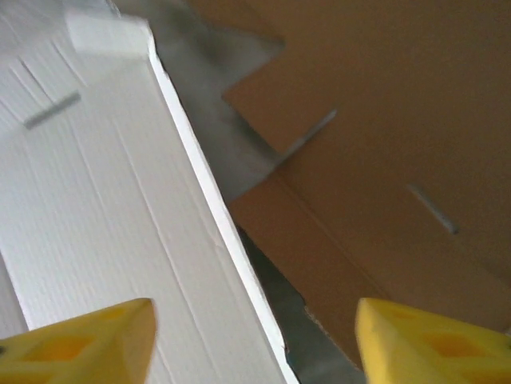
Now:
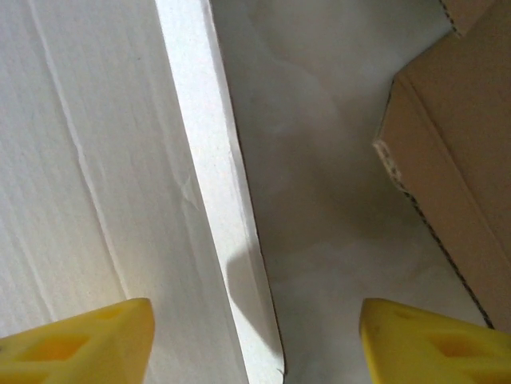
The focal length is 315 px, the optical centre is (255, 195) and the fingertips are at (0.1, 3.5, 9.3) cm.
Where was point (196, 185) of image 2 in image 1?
[220, 236]
